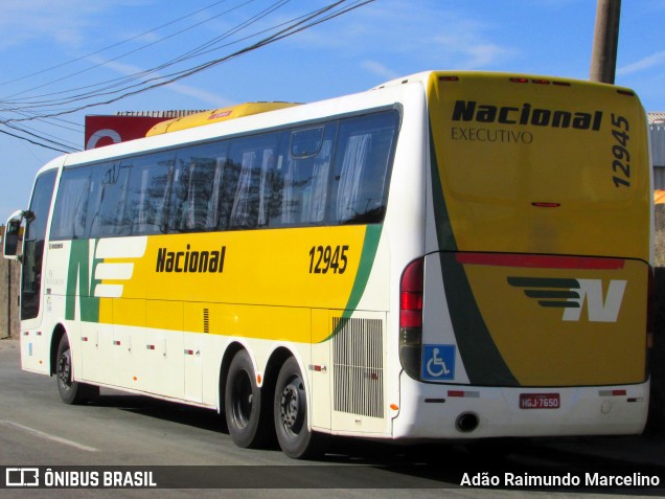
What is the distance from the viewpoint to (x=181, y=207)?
1409 centimetres

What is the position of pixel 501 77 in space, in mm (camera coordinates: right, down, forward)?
(1549, -1573, 10125)

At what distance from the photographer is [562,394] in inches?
392

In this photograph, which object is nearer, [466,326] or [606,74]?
[466,326]

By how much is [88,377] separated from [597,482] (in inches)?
350

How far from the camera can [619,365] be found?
10.3 m

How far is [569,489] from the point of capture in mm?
10055

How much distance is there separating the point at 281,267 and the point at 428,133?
268cm

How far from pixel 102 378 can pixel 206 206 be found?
412cm

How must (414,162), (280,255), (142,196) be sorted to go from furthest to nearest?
(142,196) → (280,255) → (414,162)

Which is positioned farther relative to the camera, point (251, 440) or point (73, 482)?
point (251, 440)

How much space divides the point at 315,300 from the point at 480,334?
77.0 inches

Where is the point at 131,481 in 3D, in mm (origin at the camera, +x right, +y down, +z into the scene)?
(-1802, 2078, 9883)

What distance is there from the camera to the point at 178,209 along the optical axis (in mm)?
14164

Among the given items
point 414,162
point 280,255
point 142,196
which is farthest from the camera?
point 142,196

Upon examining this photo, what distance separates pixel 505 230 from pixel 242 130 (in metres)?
4.21

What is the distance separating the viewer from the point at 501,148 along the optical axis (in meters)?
10.0

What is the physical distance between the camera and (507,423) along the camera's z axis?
384 inches

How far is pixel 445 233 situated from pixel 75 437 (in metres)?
5.63

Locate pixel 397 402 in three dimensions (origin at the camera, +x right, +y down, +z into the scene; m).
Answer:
(0.57, 1.33, 9.60)

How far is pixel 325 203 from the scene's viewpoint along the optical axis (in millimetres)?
11031

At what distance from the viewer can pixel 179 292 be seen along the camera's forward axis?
1400 centimetres
